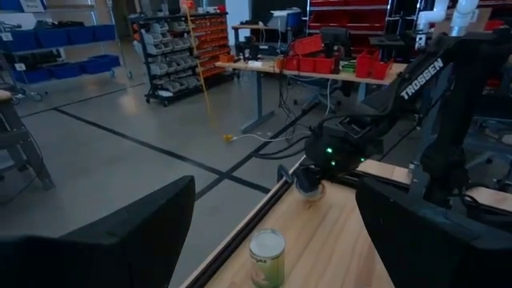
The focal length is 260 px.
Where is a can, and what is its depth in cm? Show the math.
Position in the image: (267, 244)
Endpoints: (251, 258), (284, 258)
Size in pixels = 284 - 251 = 33 px
Actual size ≈ 5.9 cm
Distance from the camera = focal length * actual size / size in pixels = 260 * 5.9 / 33 = 46.5 cm
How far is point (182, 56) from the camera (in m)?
3.93
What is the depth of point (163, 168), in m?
2.40
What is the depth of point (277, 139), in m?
2.84
